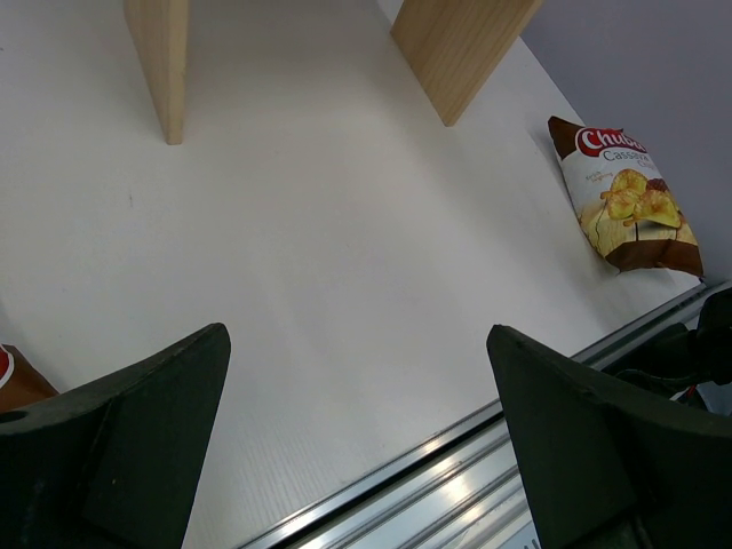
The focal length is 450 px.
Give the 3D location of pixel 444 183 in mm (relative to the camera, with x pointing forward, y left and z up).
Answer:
(594, -102, 127)

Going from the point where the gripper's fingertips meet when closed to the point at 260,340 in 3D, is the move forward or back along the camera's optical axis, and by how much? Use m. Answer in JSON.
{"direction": "forward", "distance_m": 0.257}

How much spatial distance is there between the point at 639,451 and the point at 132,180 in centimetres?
46.7

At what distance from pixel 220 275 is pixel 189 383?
0.321 meters

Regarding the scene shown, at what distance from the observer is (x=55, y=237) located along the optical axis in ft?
1.246

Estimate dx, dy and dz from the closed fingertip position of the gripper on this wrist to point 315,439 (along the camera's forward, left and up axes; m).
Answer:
(0.236, 0.044, -0.120)

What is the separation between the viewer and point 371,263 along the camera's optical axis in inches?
19.33

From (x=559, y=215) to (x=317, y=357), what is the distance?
1.449 feet

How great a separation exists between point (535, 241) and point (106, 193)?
51.5 cm

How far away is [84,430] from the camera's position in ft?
0.236

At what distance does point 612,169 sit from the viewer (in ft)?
2.105

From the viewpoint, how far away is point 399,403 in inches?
16.91

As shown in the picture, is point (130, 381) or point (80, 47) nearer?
point (130, 381)

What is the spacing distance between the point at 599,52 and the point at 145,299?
0.885 metres

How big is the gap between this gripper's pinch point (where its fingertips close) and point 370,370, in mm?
292

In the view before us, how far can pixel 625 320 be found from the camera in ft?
1.988

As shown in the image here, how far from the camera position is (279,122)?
0.535 m

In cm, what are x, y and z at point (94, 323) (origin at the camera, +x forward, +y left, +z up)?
(36.1, 22.3, -3.6)

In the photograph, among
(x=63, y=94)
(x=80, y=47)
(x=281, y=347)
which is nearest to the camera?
(x=281, y=347)

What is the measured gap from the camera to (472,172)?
2.062ft

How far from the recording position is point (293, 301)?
43.6cm

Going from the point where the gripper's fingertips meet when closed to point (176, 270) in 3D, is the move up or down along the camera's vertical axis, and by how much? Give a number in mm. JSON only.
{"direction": "up", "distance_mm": 27}

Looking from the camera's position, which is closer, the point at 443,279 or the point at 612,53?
the point at 443,279

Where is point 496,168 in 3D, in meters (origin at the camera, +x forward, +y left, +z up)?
(0.653, -0.190, 0.162)

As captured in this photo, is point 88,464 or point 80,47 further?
point 80,47

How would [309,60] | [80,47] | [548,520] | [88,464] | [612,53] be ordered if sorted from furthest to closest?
[612,53] > [309,60] > [80,47] > [548,520] > [88,464]

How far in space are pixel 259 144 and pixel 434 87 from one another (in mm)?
295
